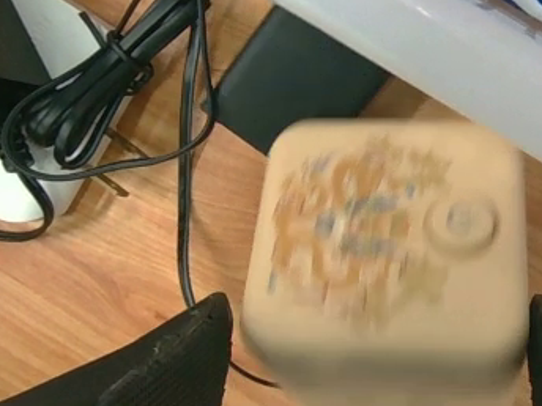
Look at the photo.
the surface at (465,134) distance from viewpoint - 136 millimeters
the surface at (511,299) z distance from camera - 120 millimeters
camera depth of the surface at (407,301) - 124 millimeters
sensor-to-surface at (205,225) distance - 217 millimeters
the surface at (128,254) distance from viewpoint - 224 millimeters
